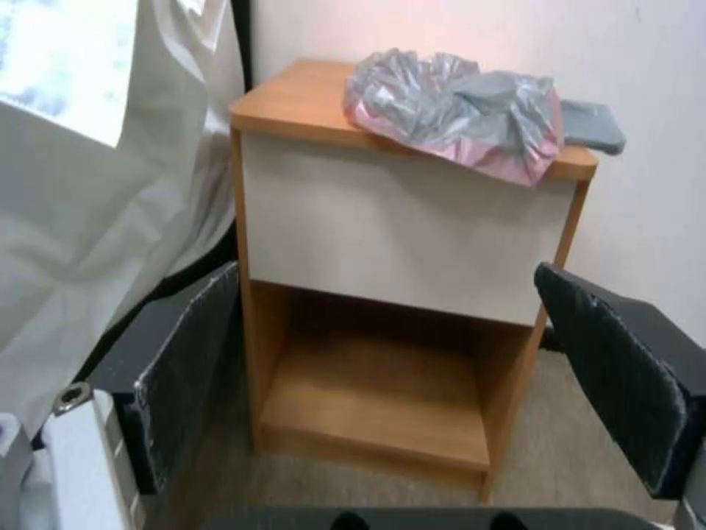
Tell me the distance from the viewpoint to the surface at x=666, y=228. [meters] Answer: About 0.709 metres from the camera.
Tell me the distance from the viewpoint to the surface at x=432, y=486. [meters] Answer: About 0.591 metres from the camera.
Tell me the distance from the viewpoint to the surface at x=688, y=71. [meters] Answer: About 0.605 metres from the camera.
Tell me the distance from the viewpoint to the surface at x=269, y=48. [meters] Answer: About 0.674 metres from the camera.
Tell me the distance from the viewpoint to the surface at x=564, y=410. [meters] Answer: About 0.735 metres from the camera.
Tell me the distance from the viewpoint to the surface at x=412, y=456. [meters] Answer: About 0.563 metres from the camera.
